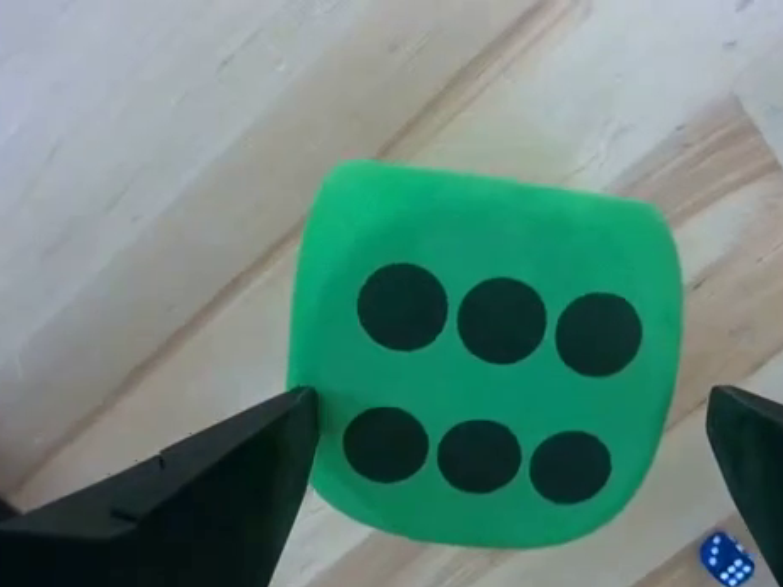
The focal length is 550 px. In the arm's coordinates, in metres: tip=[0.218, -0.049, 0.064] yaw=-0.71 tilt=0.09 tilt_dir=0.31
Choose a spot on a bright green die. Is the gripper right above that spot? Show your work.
Bright green die: pixel (488, 358)
Where the gripper would land: (518, 405)
Offset right in the image: about -0.006 m
Offset up in the image: about 0.012 m
Image right, in the arm's axes = (cos(yaw), sin(yaw)) = (cos(-0.71), sin(-0.71)) = (0.758, -0.652)
Image up, in the arm's axes = (-sin(yaw), cos(yaw)) = (0.652, 0.758)
Move = offset right * image right + offset up * image up = -0.006 * (0.758, -0.652) + 0.012 * (0.652, 0.758) = (0.003, 0.013) m
Target = tip + move = (0.218, -0.049) + (0.003, 0.013) = (0.221, -0.036) m
Distance to move = sqrt(0.003^2 + 0.013^2) = 0.013 m
Lined up (within 0.02 m)? 0.013 < 0.02, so yes
